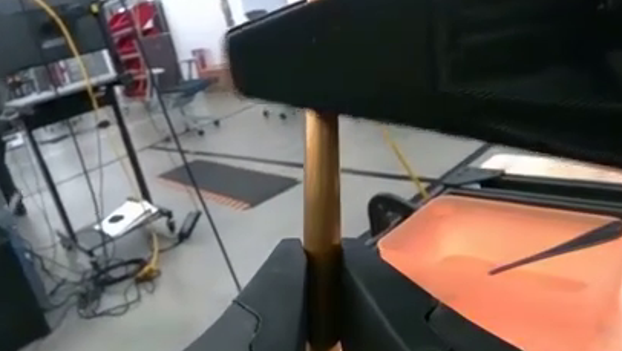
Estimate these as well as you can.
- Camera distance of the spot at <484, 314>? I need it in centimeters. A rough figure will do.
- Roughly 43cm
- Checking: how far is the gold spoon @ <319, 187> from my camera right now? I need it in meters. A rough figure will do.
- Roughly 0.10m
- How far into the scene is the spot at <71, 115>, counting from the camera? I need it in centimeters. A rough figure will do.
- Roughly 252cm
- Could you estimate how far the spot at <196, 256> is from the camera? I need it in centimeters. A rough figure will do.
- Roughly 258cm
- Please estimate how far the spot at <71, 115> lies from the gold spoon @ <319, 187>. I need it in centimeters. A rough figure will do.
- Roughly 275cm
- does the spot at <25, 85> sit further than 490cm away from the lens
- No
